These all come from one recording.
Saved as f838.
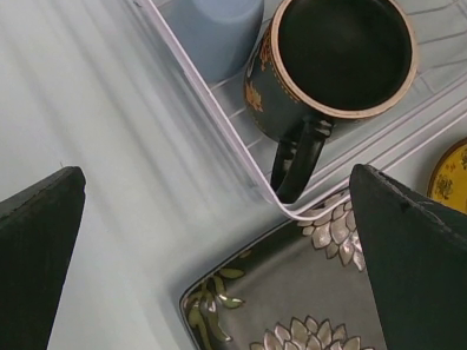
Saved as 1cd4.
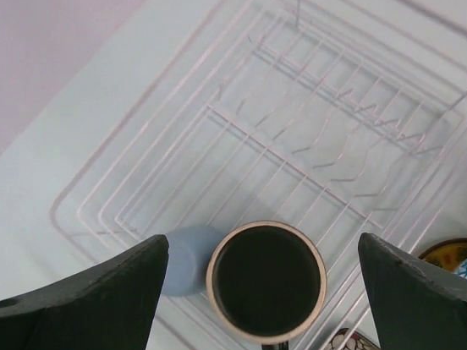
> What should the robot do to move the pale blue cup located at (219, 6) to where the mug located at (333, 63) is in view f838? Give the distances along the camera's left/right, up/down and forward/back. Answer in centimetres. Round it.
right 8, then down 4, then forward 0
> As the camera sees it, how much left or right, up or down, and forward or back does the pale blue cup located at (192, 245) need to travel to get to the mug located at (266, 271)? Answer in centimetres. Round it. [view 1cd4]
right 7, then down 2, then back 2
